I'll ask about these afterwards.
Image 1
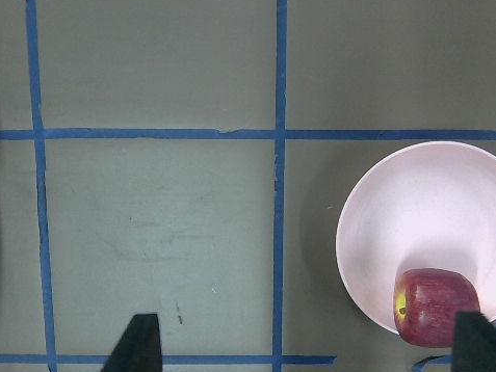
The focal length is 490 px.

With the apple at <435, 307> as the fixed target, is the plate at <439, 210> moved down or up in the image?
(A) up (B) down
(B) down
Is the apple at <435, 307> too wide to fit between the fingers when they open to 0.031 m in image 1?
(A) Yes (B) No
(A) Yes
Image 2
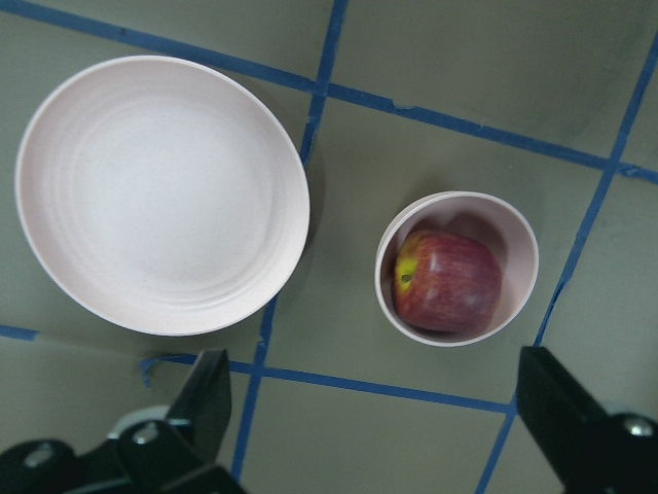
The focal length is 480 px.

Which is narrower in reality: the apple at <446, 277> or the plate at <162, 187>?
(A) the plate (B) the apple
(B) the apple
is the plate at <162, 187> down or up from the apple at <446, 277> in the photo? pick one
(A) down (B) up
(B) up
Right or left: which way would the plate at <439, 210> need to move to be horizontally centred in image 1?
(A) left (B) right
(A) left
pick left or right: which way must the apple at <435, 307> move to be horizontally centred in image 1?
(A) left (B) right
(A) left
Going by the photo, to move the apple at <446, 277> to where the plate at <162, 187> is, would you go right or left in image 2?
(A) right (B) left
(B) left
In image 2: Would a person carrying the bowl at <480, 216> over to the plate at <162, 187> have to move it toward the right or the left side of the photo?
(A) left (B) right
(A) left
